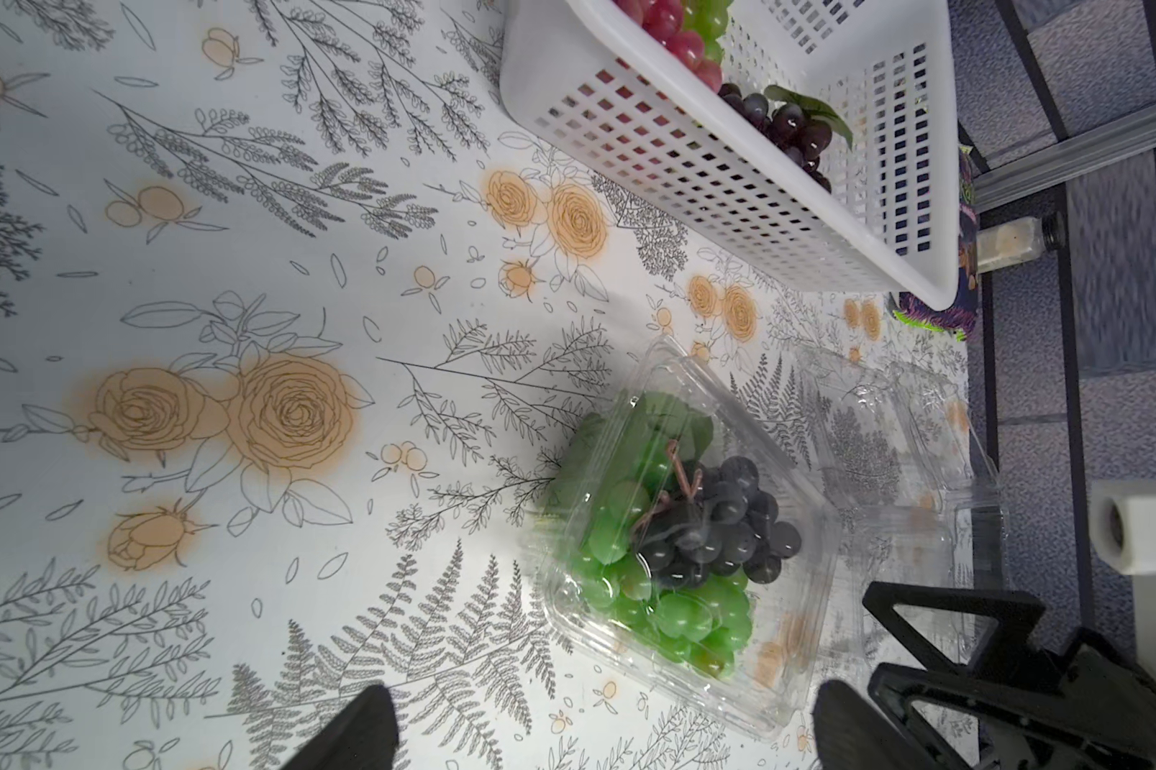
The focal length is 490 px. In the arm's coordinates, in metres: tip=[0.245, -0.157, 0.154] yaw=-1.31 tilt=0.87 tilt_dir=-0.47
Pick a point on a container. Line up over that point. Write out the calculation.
Container: pixel (584, 543)
Where the gripper would land: (392, 595)
Gap right in the image ≈ 0.062 m
Gap up in the image ≈ 0.020 m
Image right, in the arm's axes = (cos(yaw), sin(yaw)) = (cos(-1.31), sin(-1.31)) = (0.258, -0.966)
Image up, in the arm's axes = (-sin(yaw), cos(yaw)) = (0.966, 0.258)
Move = gap right * image right + gap up * image up = 0.062 * (0.258, -0.966) + 0.020 * (0.966, 0.258) = (0.035, -0.055) m
Target = tip + move = (0.245, -0.157) + (0.035, -0.055) = (0.280, -0.212) m
Length of the move = sqrt(0.035^2 + (-0.055)^2) = 0.065 m
Lined up already (within 0.02 m)? 0.065 >= 0.02, so no
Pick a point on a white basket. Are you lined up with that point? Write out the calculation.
White basket: pixel (598, 91)
Where the gripper would land: (392, 595)
Gap right in the image ≈ 0.052 m
Gap up in the image ≈ 0.196 m
Image right, in the arm's axes = (cos(yaw), sin(yaw)) = (cos(-1.31), sin(-1.31)) = (0.258, -0.966)
Image up, in the arm's axes = (-sin(yaw), cos(yaw)) = (0.966, 0.258)
Move = gap right * image right + gap up * image up = 0.052 * (0.258, -0.966) + 0.196 * (0.966, 0.258) = (0.203, 0.000) m
Target = tip + move = (0.245, -0.157) + (0.203, 0.000) = (0.448, -0.157) m
Length of the move = sqrt(0.203^2 + 0.000^2) = 0.203 m
Lined up (within 0.02 m)? 0.203 >= 0.02, so no
